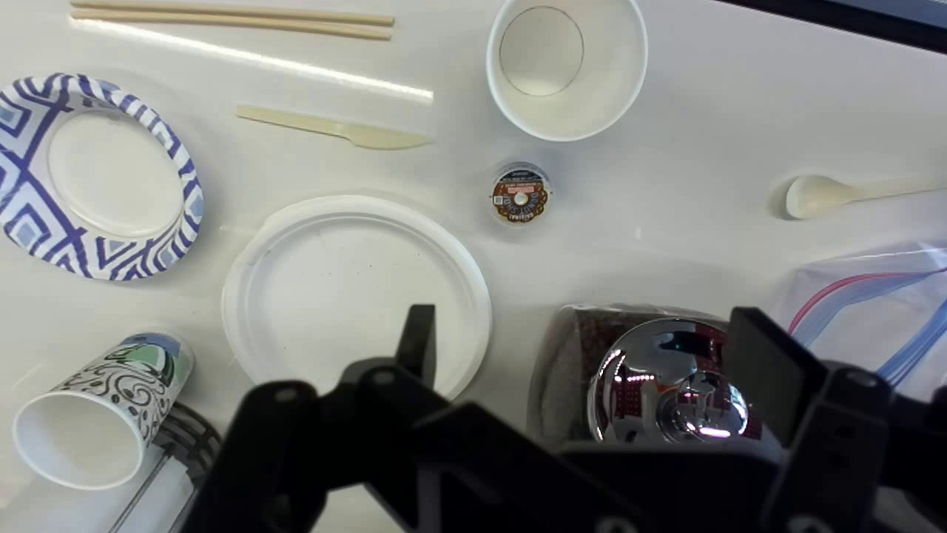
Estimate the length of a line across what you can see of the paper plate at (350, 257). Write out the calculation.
Actual span: about 21.8 cm
Edges: (224, 290), (489, 299)
Span in the image = sqrt((489 - 224)^2 + (299 - 290)^2) = 265 px
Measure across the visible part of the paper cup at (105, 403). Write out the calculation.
Actual span: about 8.0 cm
Edges: (83, 368), (142, 459)
Span in the image = sqrt((142 - 83)^2 + (459 - 368)^2) = 108 px
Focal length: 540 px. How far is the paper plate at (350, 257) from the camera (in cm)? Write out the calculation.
Distance = focal length * actual span / span in the image = 540 * 21.8 / 265 = 44.4 cm
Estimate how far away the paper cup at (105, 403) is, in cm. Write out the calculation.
Distance = focal length * actual span / span in the image = 540 * 8.0 / 108 = 40.0 cm
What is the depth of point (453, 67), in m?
0.400
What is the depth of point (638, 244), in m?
0.459
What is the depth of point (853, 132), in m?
0.425
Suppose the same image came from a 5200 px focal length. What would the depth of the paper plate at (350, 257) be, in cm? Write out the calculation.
Distance = focal length * actual span / span in the image = 5200 * 21.8 / 265 = 427.8 cm
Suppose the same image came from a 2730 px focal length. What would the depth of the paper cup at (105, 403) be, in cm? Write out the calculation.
Distance = focal length * actual span / span in the image = 2730 * 8.0 / 108 = 202.2 cm
